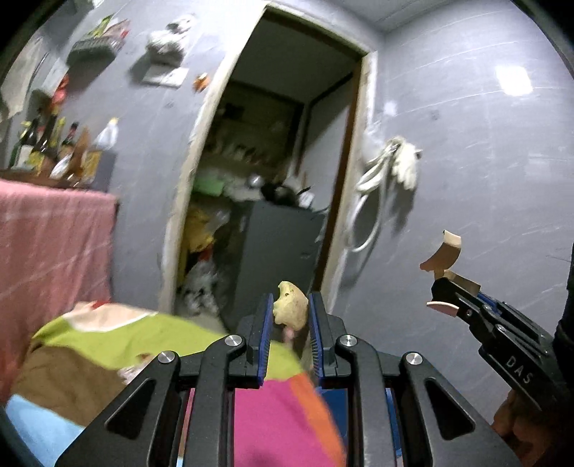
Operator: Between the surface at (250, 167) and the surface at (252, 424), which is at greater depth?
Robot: The surface at (250, 167).
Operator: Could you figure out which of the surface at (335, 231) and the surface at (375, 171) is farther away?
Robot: The surface at (335, 231).
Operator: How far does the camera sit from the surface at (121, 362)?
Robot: Approx. 234mm.
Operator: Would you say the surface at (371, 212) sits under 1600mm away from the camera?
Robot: Yep.
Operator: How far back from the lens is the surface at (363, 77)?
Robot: Approx. 941mm.
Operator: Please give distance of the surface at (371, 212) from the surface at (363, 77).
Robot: Approx. 804mm.
